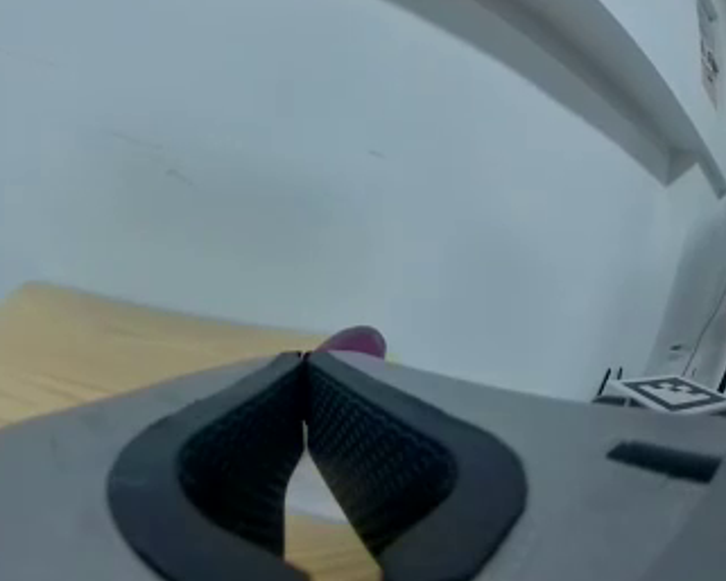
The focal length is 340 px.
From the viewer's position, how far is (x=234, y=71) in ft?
1.307

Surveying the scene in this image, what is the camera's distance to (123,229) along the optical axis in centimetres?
41.6

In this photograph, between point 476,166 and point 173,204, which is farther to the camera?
point 476,166

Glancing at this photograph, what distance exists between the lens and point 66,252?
389mm

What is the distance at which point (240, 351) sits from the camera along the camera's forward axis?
0.467 m

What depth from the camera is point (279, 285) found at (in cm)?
56.1

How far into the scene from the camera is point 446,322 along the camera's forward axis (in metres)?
0.777

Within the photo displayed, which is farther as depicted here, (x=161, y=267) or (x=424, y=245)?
(x=424, y=245)

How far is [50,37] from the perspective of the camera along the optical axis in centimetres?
25.7

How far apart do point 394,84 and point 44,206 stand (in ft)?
1.979

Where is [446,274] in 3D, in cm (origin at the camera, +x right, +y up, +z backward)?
(17.3, 2.9, -72.5)

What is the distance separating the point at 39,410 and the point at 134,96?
0.406 m

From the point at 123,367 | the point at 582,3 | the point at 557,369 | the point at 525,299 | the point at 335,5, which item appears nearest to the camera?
the point at 123,367

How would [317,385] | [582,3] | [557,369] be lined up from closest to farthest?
1. [317,385]
2. [582,3]
3. [557,369]

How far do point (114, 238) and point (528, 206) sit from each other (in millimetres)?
849

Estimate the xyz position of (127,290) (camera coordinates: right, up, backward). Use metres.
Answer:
(-0.352, -0.018, -0.453)

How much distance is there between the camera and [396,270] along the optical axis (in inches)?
25.92

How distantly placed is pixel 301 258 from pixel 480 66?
527 millimetres

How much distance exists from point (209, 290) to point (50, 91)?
387 millimetres

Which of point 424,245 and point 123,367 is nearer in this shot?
point 123,367

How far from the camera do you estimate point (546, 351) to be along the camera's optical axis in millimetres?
1038

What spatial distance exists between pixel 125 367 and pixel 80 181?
0.894 ft

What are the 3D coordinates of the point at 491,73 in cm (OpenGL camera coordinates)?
(28.9, 43.0, -61.0)
